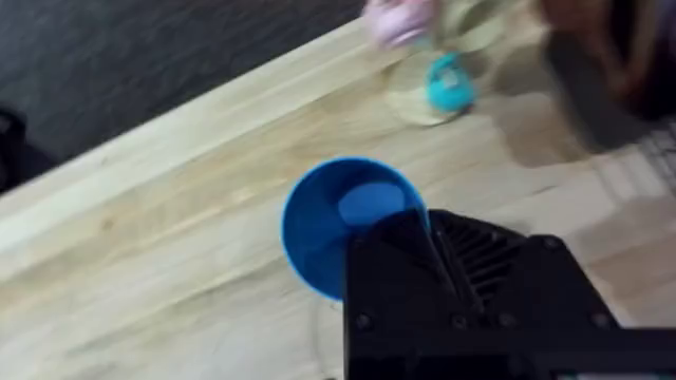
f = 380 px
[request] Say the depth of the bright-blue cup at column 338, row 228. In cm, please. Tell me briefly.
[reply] Approximately 21.0 centimeters.
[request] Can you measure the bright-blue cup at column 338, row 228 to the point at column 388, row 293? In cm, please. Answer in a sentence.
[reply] I'd say 8.0 centimeters.
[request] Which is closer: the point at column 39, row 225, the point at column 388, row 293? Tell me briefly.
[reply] Should be the point at column 388, row 293.
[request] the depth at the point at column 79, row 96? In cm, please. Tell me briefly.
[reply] 180.2 centimeters from the camera.
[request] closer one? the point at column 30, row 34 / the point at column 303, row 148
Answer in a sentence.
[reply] The nearer one is the point at column 303, row 148.
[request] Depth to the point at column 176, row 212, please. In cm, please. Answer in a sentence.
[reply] It's about 54.0 centimeters away.
